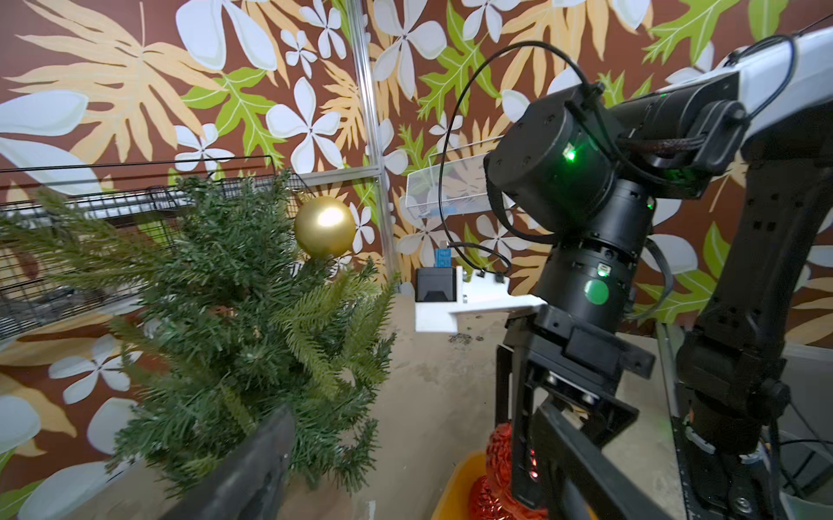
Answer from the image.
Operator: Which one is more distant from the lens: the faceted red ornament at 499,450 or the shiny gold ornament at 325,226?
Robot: the shiny gold ornament
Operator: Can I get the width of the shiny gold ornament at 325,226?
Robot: roughly 0.053 m
